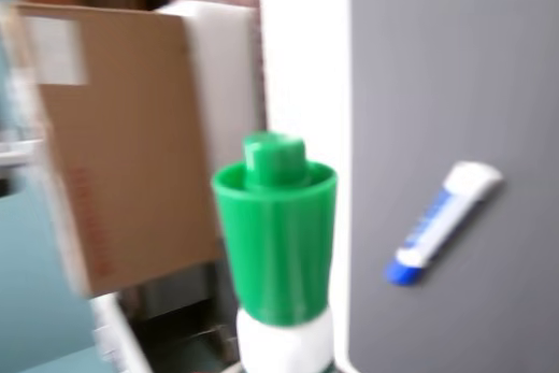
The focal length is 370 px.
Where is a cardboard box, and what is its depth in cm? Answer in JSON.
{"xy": [105, 77], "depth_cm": 54.4}
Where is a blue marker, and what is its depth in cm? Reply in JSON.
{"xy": [469, 182], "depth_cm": 23.6}
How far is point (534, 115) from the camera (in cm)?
21.2
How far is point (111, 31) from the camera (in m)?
0.539
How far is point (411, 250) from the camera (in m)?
0.286
